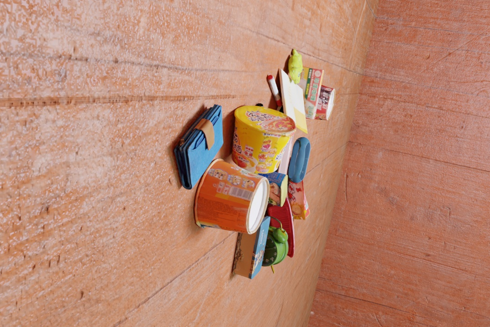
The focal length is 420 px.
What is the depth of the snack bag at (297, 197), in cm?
142.2
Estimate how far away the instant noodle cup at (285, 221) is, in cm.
133.5
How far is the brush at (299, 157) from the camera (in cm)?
129.1
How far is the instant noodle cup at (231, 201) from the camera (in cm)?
87.7
